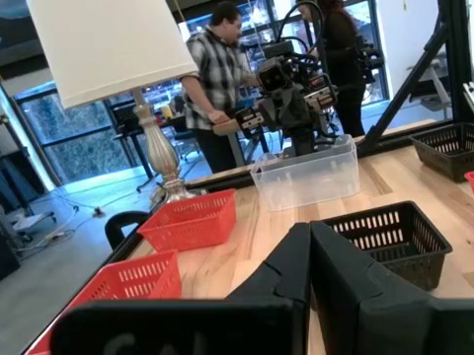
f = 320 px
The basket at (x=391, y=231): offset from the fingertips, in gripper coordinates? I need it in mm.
131 mm right, 140 mm down and 258 mm forward.
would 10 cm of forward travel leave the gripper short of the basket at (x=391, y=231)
Yes.
